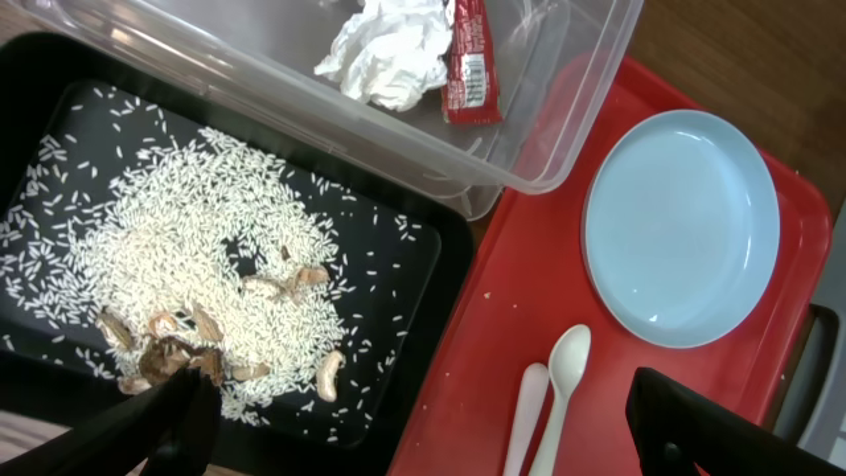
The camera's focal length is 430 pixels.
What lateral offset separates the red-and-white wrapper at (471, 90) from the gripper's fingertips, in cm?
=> right by 3.1 cm
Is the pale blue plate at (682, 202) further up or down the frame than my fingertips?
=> up
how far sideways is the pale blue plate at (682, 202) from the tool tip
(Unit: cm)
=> right by 21.5 cm
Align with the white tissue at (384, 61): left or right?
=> left
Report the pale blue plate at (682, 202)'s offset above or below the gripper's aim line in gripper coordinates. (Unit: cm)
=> down by 5.6 cm
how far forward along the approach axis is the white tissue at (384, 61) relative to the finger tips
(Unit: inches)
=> 8.3 in
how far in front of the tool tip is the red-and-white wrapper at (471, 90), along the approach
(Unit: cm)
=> 22.3 cm
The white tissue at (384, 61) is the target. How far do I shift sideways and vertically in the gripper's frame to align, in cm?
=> left by 2.4 cm and up by 5.5 cm
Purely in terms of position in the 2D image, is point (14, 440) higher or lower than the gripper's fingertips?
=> lower
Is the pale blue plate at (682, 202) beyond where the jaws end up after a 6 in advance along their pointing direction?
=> yes
